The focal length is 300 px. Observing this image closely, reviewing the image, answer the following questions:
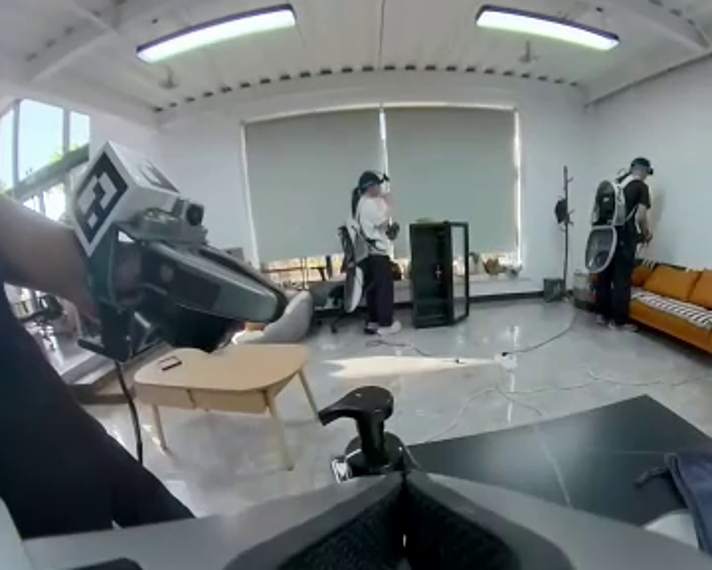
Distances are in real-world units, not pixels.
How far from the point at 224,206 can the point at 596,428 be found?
12.754 ft

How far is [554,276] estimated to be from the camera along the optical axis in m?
3.264

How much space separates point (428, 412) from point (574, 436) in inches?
53.16

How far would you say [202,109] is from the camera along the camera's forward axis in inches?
131.53

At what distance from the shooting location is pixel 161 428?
1.406m

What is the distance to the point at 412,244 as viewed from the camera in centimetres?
277.8

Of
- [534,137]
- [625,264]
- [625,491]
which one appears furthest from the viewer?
[534,137]

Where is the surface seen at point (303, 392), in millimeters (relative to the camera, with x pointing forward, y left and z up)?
(1895, 359, -699)

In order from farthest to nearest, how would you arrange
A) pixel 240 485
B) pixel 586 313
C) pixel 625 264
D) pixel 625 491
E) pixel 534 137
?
1. pixel 534 137
2. pixel 586 313
3. pixel 625 264
4. pixel 240 485
5. pixel 625 491

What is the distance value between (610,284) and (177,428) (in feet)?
12.234

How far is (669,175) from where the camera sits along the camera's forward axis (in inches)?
78.74

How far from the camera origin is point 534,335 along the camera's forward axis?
7.623ft

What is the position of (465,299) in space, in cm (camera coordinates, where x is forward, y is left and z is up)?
(295.6, -113.6, -14.3)

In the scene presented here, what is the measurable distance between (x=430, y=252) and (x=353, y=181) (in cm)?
130.9

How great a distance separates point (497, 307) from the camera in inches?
126.82

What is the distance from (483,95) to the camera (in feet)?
10.304

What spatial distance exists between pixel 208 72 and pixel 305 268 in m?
2.431

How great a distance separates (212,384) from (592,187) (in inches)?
172.98

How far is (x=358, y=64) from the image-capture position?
3057 mm

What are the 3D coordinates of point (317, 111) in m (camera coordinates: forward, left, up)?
(3.348, 0.496, 2.022)

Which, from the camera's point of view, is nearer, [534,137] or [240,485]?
[240,485]

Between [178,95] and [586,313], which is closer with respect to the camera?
[586,313]

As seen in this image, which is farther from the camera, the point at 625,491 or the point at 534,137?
the point at 534,137
